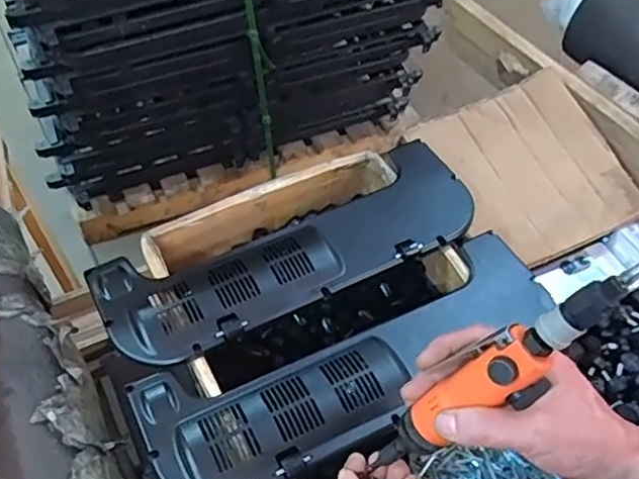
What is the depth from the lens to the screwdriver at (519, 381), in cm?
44.4
